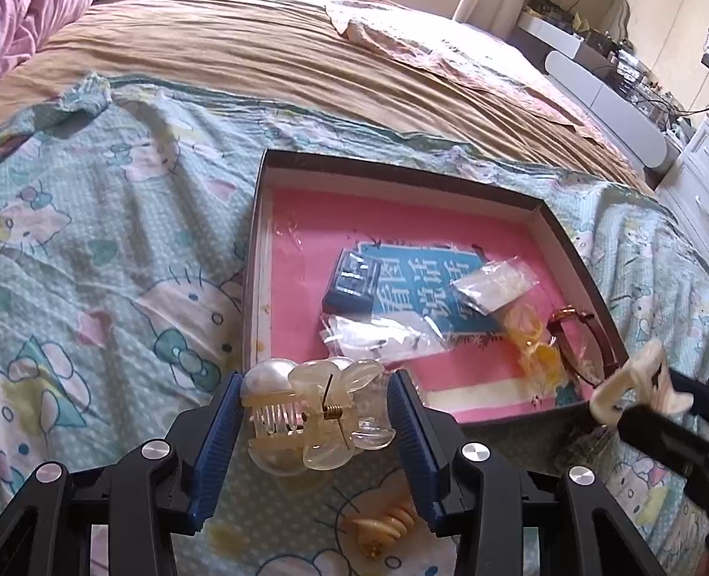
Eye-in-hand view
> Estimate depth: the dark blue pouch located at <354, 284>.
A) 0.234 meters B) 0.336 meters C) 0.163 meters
A)
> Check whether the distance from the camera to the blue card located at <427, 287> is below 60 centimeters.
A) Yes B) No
A)
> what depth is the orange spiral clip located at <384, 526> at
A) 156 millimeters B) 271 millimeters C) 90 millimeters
A)
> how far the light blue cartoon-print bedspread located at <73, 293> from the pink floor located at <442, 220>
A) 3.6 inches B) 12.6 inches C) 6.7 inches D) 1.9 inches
B)
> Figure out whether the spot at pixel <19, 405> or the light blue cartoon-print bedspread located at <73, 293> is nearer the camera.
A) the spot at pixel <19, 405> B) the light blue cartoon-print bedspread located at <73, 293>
A)
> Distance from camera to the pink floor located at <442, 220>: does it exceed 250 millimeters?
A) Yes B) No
A)
